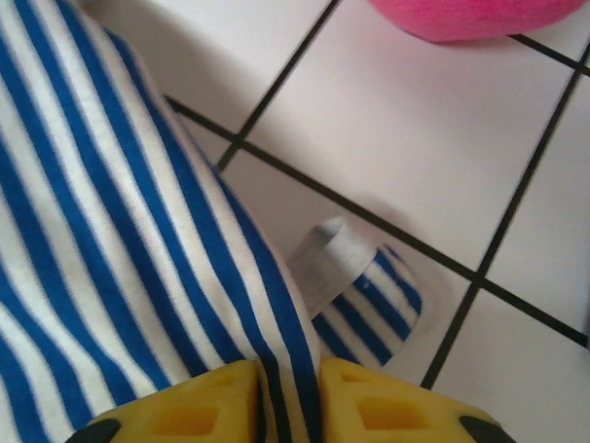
For the cloth at (124, 277) to reach the pink plush doll at (435, 19), which vertical direction in the image does it need to move?
a: down
b: up
Answer: b: up
Are the gripper's fingertips right or left of the cloth at (124, 277) from this viewpoint?
a: right
b: left
Answer: a: right
If the pink plush doll at (435, 19) stays put, which way does the cloth at (124, 277) go to reach it, right or left?
a: right
b: left
Answer: a: right
